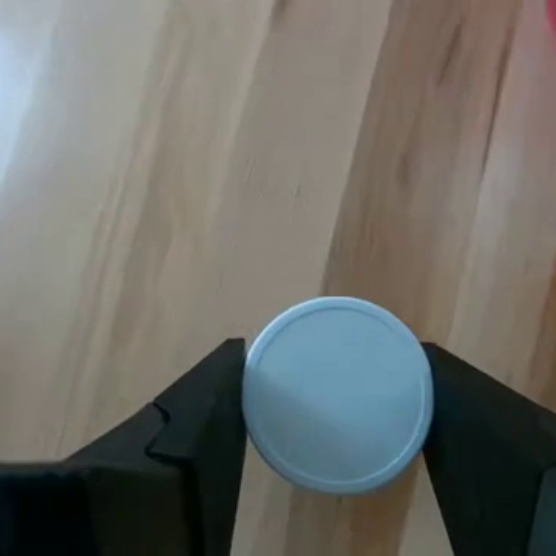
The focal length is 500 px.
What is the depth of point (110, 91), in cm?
20.1
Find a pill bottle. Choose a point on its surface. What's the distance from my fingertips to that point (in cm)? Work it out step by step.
Where the fingertips would meet: pixel (338, 369), depth ≈ 11.0 cm
Pill bottle: pixel (335, 396), depth ≈ 9.0 cm
Ahead = object depth - fingertip depth = 9.0 - 11.0 = -2.0 cm
Right of the fingertips ≈ -0.2 cm
Down from the fingertips ≈ 0.1 cm
Distance = √(ahead² + right² + down²) = √((-2.0)² + (-0.2)² + 0.1²) = 2.0 cm
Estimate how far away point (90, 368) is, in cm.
18.6
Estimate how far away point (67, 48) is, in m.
0.21
